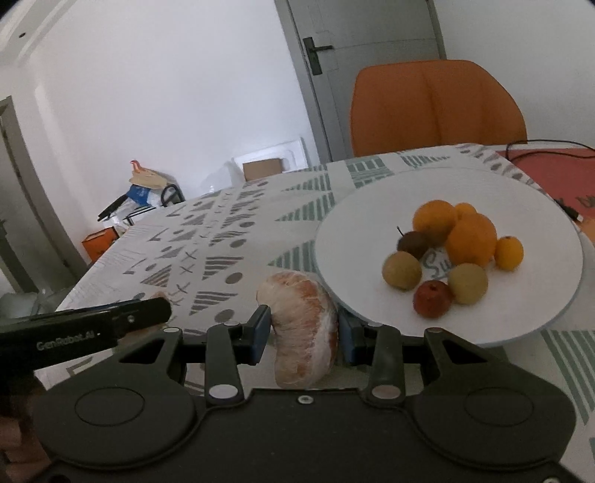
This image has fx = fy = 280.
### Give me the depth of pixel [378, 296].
About 17.6 cm.

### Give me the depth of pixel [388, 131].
About 58.9 cm.

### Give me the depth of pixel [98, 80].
About 132.4 cm.

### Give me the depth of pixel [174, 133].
About 158.8 cm.

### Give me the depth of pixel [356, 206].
About 24.4 cm.

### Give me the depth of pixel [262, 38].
About 123.3 cm.

